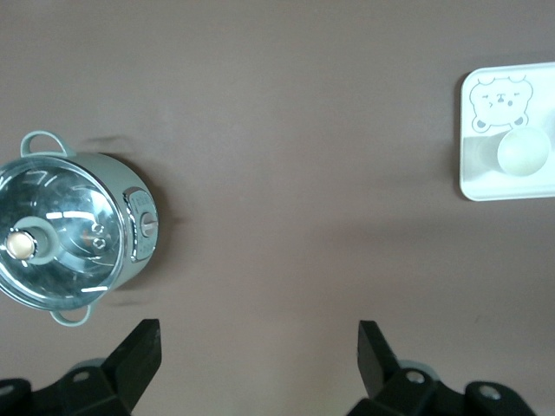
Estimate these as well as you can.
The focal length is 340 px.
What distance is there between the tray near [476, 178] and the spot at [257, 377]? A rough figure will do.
~56 cm

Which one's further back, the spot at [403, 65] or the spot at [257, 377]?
the spot at [257, 377]

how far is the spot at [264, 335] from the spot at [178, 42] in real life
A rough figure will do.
~56 cm

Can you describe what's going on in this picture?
A pale electric cooking pot with a clear lid sits on the left of a plain greyish-brown surface, and a white tray with a bear drawing and a small white cup is at the upper right. Two black gripper parts reach in from the bottom edge.

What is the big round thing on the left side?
It's a pale electric cooking pot with a clear lid.

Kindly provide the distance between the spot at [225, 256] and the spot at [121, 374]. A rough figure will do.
~52 cm

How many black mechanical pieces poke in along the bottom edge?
There are two.

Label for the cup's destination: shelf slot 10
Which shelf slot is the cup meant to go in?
Shelf slot 10

